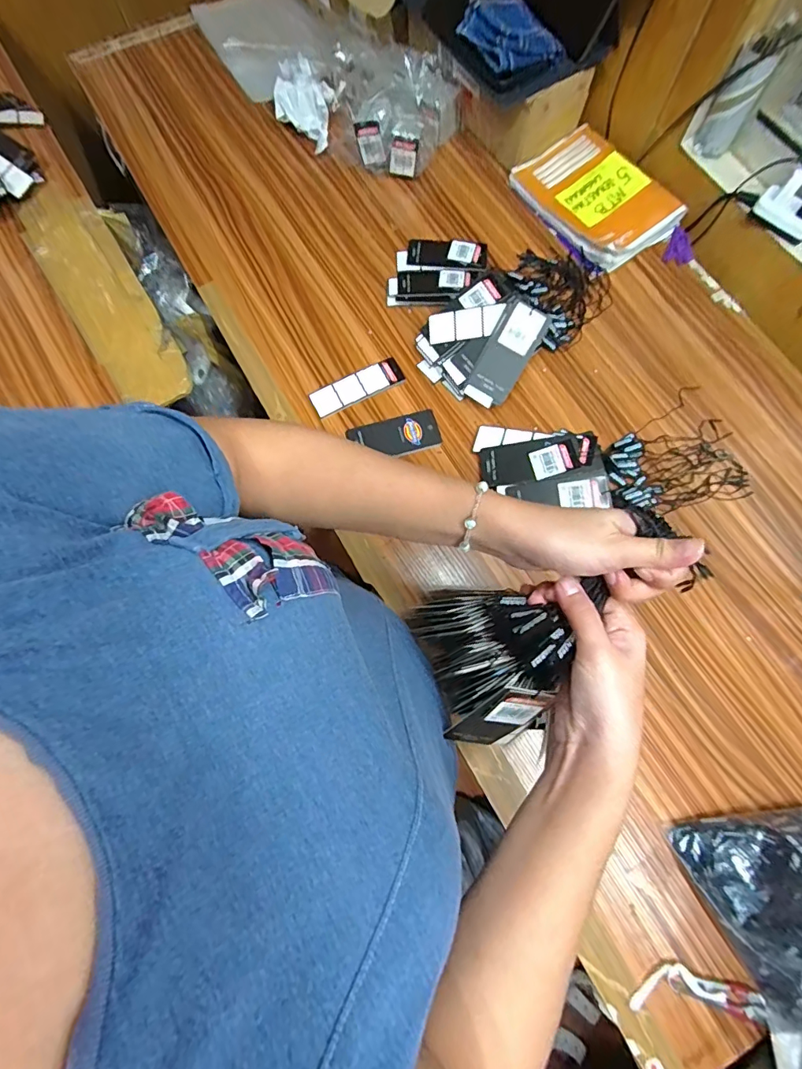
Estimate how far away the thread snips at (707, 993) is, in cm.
43.3
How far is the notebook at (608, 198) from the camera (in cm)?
66.2
